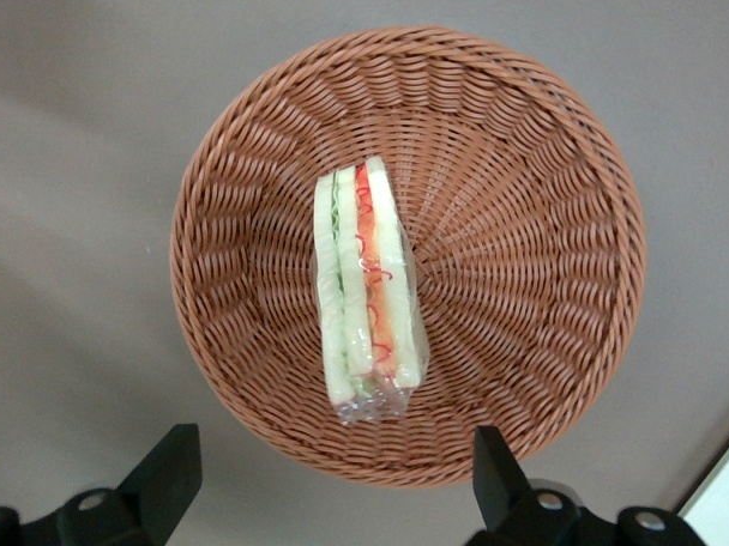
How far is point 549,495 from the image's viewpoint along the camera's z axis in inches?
4.01

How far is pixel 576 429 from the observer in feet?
1.176

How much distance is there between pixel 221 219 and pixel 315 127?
0.087 m

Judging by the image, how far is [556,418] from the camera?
294mm

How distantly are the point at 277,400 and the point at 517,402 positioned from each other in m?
0.170

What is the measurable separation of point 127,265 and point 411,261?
22.5 centimetres

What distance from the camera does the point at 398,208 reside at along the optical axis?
31.7 cm

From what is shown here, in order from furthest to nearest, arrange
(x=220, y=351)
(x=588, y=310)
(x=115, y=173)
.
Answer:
(x=115, y=173) > (x=220, y=351) > (x=588, y=310)

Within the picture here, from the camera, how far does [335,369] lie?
22.9 cm

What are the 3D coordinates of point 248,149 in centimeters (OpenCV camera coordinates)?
(-7.2, -7.7, 29.1)

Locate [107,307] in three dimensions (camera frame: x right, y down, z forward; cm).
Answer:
(-20.3, 2.7, 37.0)

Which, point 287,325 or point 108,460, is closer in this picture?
point 287,325

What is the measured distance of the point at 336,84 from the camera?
10.98 inches

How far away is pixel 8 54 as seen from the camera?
1.090 ft

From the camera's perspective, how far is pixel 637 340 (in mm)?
338

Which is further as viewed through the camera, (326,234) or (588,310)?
(588,310)

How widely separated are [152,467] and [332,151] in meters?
0.239

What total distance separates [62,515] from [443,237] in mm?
259

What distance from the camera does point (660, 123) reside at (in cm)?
30.5

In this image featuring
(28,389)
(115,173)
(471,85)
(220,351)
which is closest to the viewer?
(471,85)

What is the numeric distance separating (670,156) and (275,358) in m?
0.311

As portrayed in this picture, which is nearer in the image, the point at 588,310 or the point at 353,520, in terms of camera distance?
the point at 588,310

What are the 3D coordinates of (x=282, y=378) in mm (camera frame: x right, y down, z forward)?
(-61, 79, 344)
